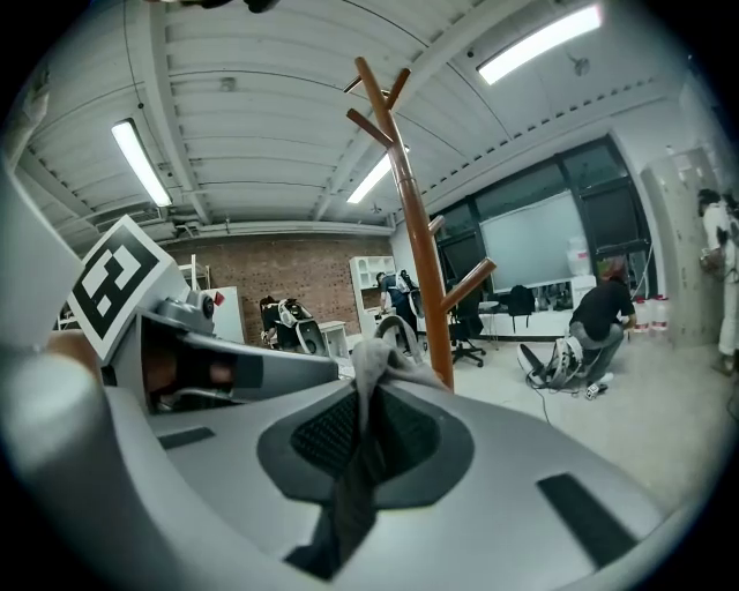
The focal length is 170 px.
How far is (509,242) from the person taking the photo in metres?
2.176

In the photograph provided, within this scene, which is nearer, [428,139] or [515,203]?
[428,139]

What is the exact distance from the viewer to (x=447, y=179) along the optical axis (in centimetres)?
243.3

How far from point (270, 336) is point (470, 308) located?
7.260 ft

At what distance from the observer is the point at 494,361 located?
5.466 feet

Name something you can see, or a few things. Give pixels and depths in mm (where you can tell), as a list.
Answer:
- cap (378, 361)
- coat rack (418, 248): 235 mm

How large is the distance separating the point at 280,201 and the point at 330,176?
3.002ft

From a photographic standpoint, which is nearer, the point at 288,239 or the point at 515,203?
the point at 515,203

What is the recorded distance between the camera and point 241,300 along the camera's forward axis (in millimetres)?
2209

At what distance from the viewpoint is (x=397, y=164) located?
23.5 centimetres

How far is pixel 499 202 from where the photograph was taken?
2186 mm

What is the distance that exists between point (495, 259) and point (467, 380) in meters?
1.961

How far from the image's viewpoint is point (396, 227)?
12.143 feet

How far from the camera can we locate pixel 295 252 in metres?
2.826

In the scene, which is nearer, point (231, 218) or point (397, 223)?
point (231, 218)

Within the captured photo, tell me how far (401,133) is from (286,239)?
92.13 inches

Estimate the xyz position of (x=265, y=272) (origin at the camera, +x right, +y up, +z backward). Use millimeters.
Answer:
(-1703, 316, -2549)

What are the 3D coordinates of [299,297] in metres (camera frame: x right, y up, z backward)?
(-1.187, -0.078, -2.788)
